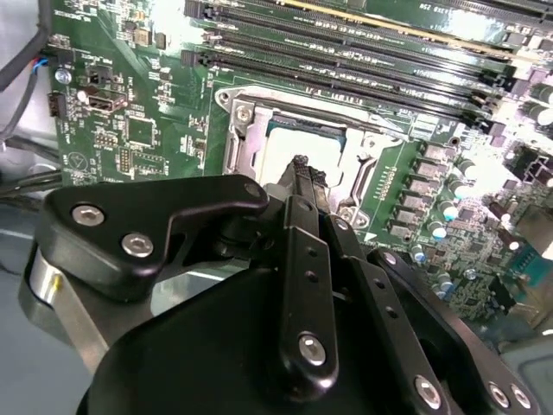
Prompt: What is the distance between the camera and the spot at pixel [518, 292]? Roughly is fine.
Response: That's 21 cm.

Prompt: Could you estimate how far the spot at pixel [376, 48] is from the camera? Roughly is fine.
Response: It's roughly 16 cm from the lens.

Prompt: distance from camera to the spot at pixel [499, 156]? Roughly is fine.
Response: That's 19 cm.

Prompt: Tell me how far it is between the spot at pixel [73, 105] and the spot at pixel [499, 156]. Roughly is fine.
Response: They're about 24 cm apart.

Prompt: the spot at pixel [51, 213] further than 10 cm from cam
Reply YES or NO.
Response: NO

Prompt: Camera-wise, the spot at pixel [373, 203] or the spot at pixel [98, 321], which is closer?
Response: Looks like the spot at pixel [98, 321].

Prompt: Range to the spot at pixel [73, 105]? Roughly is fine.
Response: 19 cm.

